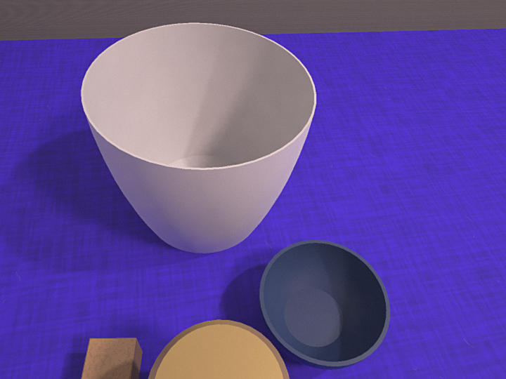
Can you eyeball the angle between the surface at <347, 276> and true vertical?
approximately 31°
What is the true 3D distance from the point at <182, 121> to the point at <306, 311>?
approximately 9 in
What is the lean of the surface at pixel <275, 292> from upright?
approximately 42°
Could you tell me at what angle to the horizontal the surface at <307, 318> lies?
approximately 0°
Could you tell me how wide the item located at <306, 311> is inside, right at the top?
approximately 4 in
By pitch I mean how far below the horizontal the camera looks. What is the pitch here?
approximately 51°
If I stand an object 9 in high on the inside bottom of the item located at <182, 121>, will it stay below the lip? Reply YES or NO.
NO
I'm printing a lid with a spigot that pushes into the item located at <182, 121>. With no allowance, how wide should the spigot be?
approximately 6 in
